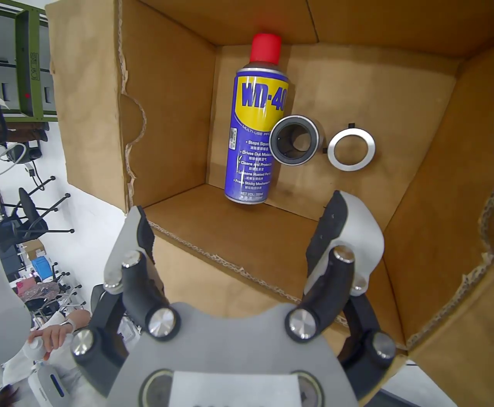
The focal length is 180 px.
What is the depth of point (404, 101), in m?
0.182
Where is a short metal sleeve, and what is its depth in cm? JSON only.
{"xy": [295, 141], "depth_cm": 23.6}
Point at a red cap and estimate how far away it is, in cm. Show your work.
Location: (266, 49)
Edges: (251, 46), (280, 49)
Size in the image = √((280 − 251)² + (49 − 46)²) = 29 px
Physical size ≈ 3.2 cm
Depth = focal length × physical size / size in the image = 180 × 3.2 / 29 = 19.9 cm
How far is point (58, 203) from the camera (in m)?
1.981
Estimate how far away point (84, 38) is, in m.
0.166
